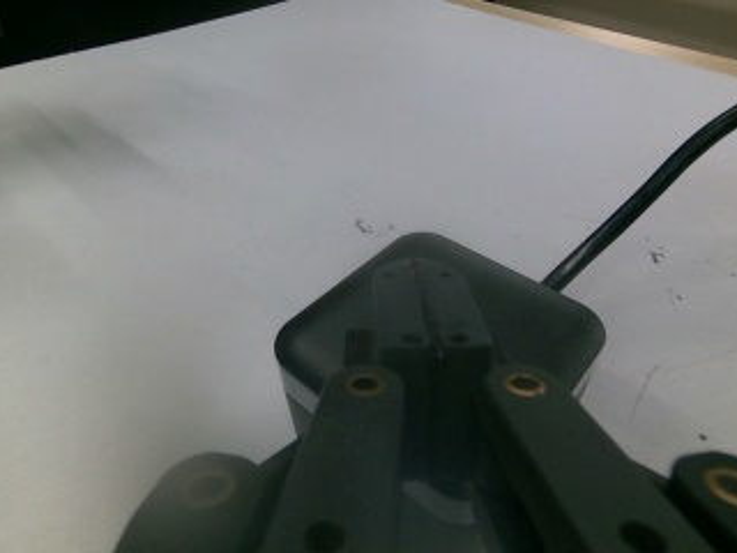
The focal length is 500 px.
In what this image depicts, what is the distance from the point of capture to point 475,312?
85 millimetres

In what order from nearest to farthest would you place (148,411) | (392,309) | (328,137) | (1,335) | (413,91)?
(392,309) → (148,411) → (1,335) → (328,137) → (413,91)

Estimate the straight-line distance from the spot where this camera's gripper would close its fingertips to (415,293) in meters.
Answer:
0.020

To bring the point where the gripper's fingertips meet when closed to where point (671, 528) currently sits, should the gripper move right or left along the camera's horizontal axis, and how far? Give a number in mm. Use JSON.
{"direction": "right", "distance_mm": 20}

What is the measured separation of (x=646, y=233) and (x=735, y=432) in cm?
10.0

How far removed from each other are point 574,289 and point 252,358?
130mm

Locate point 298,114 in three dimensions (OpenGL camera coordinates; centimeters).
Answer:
(-4.6, 10.7, -33.0)

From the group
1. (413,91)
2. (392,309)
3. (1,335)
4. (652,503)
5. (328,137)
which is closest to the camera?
(652,503)

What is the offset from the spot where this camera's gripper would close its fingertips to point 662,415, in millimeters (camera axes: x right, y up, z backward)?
(86, -38, -48)

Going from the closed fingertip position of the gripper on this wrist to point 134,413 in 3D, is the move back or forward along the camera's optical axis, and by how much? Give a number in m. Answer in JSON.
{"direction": "forward", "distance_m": 0.057}

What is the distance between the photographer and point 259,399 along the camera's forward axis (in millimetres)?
171

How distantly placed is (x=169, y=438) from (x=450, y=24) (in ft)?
1.400

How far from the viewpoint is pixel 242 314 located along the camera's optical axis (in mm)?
200

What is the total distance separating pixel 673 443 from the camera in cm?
15.3

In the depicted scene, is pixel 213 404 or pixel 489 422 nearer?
pixel 489 422

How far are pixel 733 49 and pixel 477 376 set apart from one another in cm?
149.8

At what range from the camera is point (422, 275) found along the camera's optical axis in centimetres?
9.8

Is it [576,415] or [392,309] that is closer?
[576,415]

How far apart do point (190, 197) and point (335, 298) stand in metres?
0.178

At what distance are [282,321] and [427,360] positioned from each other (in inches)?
4.98

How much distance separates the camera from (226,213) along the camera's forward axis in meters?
0.251

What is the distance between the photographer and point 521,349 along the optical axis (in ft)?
0.326

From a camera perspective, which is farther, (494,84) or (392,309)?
(494,84)

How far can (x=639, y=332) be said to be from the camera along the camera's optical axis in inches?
7.31

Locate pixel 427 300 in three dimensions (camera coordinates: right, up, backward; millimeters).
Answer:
(10, -4, -90)

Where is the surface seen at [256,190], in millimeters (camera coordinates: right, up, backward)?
(-59, 46, -265)

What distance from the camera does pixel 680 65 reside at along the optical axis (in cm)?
36.3
